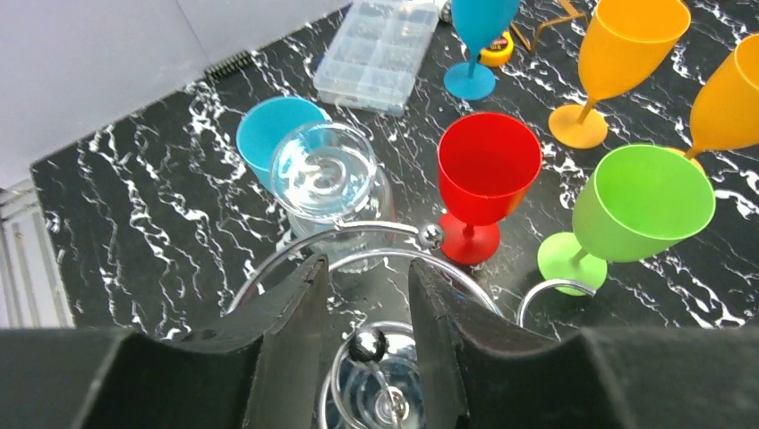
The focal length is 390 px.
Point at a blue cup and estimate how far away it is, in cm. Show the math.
Position in the image: (283, 113)
Endpoints: (248, 164), (302, 98)
Apparent span = √((302 - 248)² + (164 - 98)²) = 85 px
Actual span ≈ 7.9 cm
Distance = focal length · actual span / apparent span = 390 · 7.9 / 85 = 36.2 cm
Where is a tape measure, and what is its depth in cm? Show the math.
Position in the image: (494, 57)
Endpoints: (484, 64), (512, 41)
Apparent span = √((512 - 484)² + (64 - 41)²) = 36 px
Actual span ≈ 5.3 cm
Distance = focal length · actual span / apparent span = 390 · 5.3 / 36 = 57.4 cm
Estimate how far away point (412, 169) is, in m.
0.510
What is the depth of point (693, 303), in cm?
40.5
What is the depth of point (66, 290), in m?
0.470
